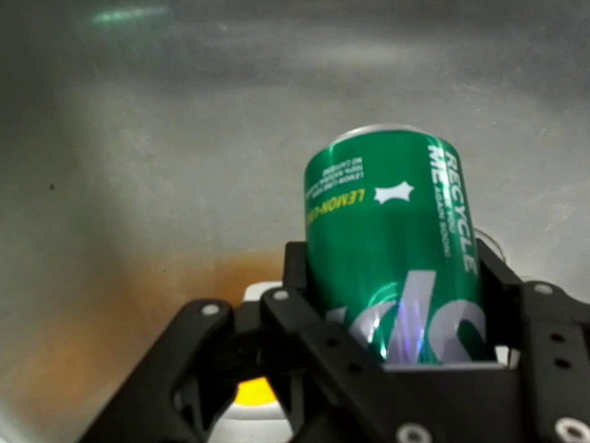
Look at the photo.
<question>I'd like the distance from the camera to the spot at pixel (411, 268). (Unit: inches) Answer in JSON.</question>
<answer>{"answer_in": 5.0}</answer>
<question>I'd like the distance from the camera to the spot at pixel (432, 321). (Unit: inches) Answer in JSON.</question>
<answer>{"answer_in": 4.8}</answer>
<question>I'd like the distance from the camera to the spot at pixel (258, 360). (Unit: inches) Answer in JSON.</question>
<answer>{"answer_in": 4.8}</answer>
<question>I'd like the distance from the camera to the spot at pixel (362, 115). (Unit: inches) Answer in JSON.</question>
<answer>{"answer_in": 8.2}</answer>
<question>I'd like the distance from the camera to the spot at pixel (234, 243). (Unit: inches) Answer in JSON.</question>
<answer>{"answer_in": 10.4}</answer>
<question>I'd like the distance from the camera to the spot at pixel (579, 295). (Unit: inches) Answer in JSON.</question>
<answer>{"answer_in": 12.0}</answer>
